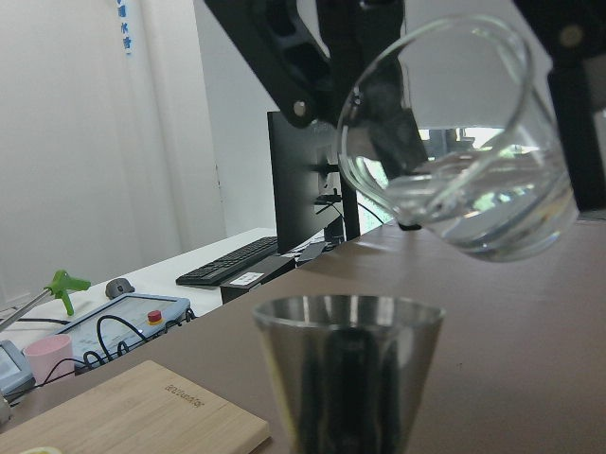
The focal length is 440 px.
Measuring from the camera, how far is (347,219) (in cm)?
118.7

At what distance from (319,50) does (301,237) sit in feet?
2.977

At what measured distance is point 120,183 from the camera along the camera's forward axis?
8.727 ft

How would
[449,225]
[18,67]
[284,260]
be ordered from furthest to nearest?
[18,67], [284,260], [449,225]

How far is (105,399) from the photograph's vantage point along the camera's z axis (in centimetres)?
52.4

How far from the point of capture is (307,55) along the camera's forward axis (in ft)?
0.520

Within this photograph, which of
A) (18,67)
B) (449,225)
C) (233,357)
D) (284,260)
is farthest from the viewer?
(18,67)

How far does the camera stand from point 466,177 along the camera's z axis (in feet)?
0.383

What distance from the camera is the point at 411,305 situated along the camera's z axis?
7.90 inches

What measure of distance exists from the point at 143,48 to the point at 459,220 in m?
2.626

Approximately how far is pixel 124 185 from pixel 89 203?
24.3 cm

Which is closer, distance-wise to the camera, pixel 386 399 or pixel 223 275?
pixel 386 399

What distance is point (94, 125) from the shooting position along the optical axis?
251.6 cm

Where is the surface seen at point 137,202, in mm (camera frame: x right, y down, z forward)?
(-1010, -163, 2685)

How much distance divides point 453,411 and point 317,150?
2.629 feet

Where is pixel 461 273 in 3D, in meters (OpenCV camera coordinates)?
(0.308, 0.087, 0.859)

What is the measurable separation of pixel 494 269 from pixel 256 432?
0.608 meters

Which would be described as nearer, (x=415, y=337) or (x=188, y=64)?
(x=415, y=337)

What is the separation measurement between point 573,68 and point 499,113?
0.059 feet

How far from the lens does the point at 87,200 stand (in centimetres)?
251.1

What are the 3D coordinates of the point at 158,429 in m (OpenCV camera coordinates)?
(-0.152, 0.211, 0.461)

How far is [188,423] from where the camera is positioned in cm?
46.9

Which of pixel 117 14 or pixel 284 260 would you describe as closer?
pixel 284 260
